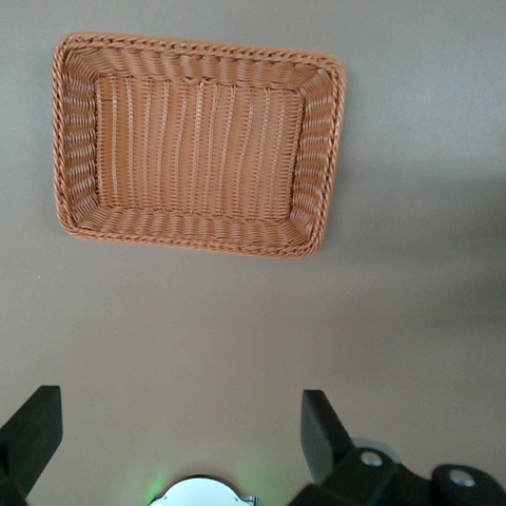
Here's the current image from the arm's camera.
The brown woven basket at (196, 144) has a depth from the camera of 55 centimeters.
Looking through the wrist camera, the vertical separation between the gripper's forward line and the brown woven basket is 18 centimeters up.
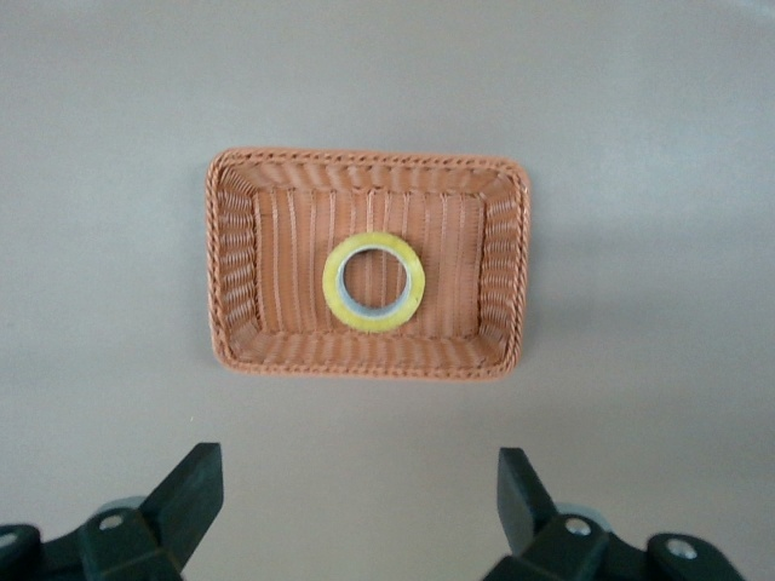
The brown woven basket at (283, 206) has a depth from the camera of 56 centimeters.
Looking through the wrist camera, the vertical separation between the gripper's forward line and the brown woven basket is 13 centimeters up.
